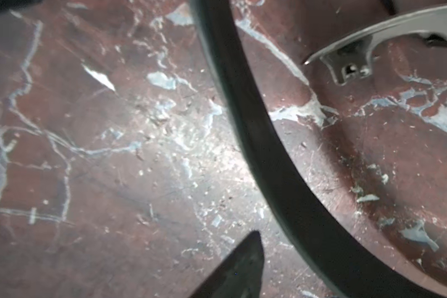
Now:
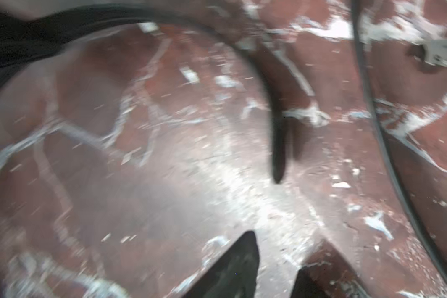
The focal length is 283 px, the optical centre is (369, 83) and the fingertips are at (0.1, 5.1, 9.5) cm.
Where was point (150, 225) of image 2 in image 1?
[102, 294]
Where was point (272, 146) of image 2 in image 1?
[254, 170]
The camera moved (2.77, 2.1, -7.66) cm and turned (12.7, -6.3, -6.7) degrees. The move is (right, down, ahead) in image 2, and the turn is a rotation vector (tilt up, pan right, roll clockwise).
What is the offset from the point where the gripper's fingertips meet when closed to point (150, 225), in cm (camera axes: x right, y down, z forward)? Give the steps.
Same point in image 1: (102, 294)
Lens distortion: small
Corrected for the turn = (102, 294) rotated by (-12.7, 6.3, 6.7) degrees = (84, 343)
Disparity in y = 343 - 225 = 118 px
Pixels from centre = 343 - 83 = 260 px
Depth = (focal length * move down - pixels from centre * move ahead) / disparity = (283 * 2.1 - 260 * (-7.66)) / 118 = (594.3 - (-1991.6)) / 118 = 2585.9 / 118 = 21.9 cm
Right of the camera ≈ -17.0 cm
Down from the camera ≈ 10.3 cm
Offset = (right, down, depth) - fingertips = (-17.0, 10.3, 21.9) - (0.1, 5.1, 9.5) = (-17.1, 5.2, 12.4) cm
Between the fingers? no
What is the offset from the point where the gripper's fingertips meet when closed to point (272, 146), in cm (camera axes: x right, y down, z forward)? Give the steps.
Same point in image 1: (254, 170)
Lens distortion: small
Corrected for the turn = (254, 170) rotated by (-12.7, 6.3, 6.7) degrees = (267, 226)
Disparity in y = 226 - 146 = 80 px
Pixels from centre = 226 - 83 = 143 px
Depth = (focal length * move down - pixels from centre * move ahead) / disparity = (283 * 2.1 - 143 * (-7.66)) / 80 = (594.3 - (-1095.38)) / 80 = 1689.68 / 80 = 21.1 cm
Right of the camera ≈ -7.2 cm
Down from the camera ≈ 4.4 cm
Offset = (right, down, depth) - fingertips = (-7.2, 4.4, 21.1) - (0.1, 5.1, 9.5) = (-7.3, -0.7, 11.6) cm
Between the fingers? no
